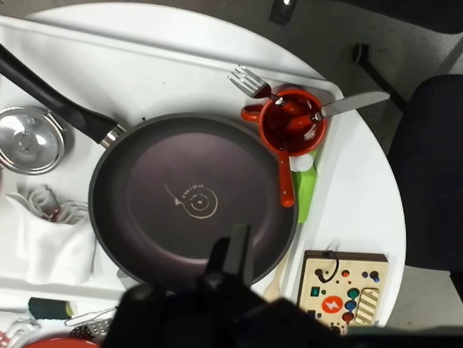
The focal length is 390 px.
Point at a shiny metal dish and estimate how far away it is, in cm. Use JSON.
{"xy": [23, 136], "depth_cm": 54.7}
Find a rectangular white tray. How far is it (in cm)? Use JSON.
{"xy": [136, 81], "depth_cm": 56.2}
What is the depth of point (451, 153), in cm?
91.2
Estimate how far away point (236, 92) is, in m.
0.579
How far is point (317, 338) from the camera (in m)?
0.087
